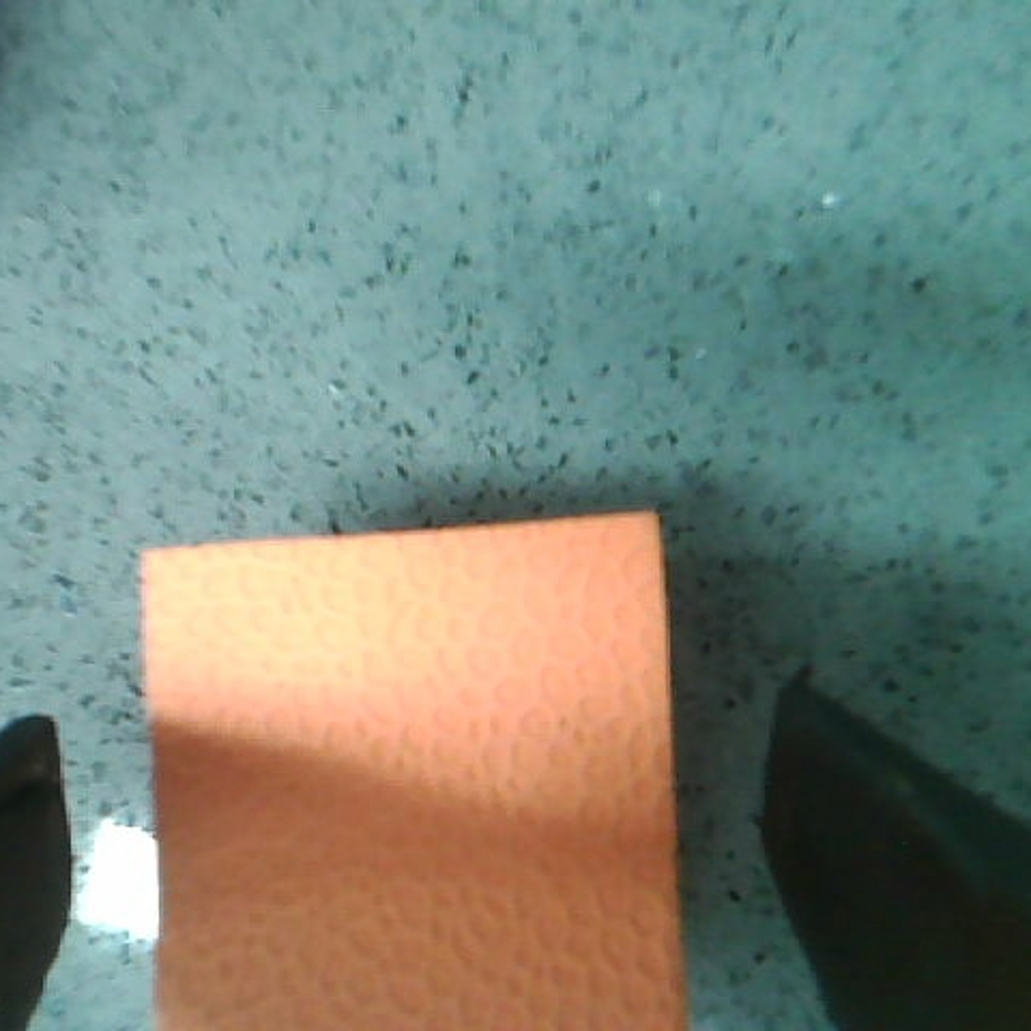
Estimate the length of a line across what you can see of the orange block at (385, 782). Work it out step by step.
Actual size ~ 5.6 cm
Edge pixels: (157, 792), (670, 771)
Size in pixels = sqrt((670 - 157)**2 + (792 - 771)**2) = 513 px
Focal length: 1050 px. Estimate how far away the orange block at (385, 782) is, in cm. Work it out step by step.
Distance from the camera = focal length * actual size / size in pixels = 1050 * 5.6 / 513 = 11.5 cm
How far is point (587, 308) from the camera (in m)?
0.183
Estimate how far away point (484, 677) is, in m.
0.112
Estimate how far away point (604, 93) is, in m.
0.188
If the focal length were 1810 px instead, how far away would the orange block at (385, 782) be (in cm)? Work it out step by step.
Distance from the camera = focal length * actual size / size in pixels = 1810 * 5.6 / 513 = 19.8 cm
